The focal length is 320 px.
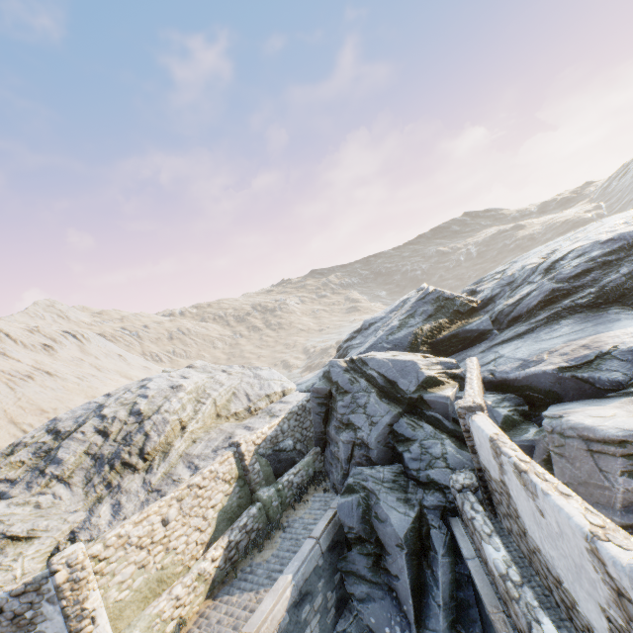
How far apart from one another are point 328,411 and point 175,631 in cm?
898

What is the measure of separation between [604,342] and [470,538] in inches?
315

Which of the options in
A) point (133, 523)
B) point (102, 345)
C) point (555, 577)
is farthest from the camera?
point (102, 345)

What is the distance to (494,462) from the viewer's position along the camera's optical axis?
7.52 meters

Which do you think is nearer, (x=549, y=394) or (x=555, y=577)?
(x=555, y=577)

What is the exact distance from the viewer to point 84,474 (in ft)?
47.5

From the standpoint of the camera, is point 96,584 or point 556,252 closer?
point 96,584

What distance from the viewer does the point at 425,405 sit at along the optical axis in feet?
39.3

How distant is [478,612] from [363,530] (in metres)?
3.51

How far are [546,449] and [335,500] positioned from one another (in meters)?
7.27

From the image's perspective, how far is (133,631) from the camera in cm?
781

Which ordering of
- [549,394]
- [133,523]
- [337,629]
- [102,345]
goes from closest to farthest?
[133,523], [337,629], [549,394], [102,345]

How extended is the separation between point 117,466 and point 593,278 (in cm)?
2365

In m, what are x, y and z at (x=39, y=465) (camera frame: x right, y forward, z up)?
(-13.27, 15.14, -7.12)

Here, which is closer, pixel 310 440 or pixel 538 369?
pixel 538 369

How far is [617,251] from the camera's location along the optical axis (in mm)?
14680

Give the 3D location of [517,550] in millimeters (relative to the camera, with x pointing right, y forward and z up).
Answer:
(4901, 7707, -5696)

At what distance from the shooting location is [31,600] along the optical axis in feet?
24.7

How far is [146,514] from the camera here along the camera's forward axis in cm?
948

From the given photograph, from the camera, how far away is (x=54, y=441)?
56.6 feet

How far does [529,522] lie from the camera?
6.35m

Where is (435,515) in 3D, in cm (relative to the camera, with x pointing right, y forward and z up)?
(363, 965, -608)

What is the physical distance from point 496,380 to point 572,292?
6.41m
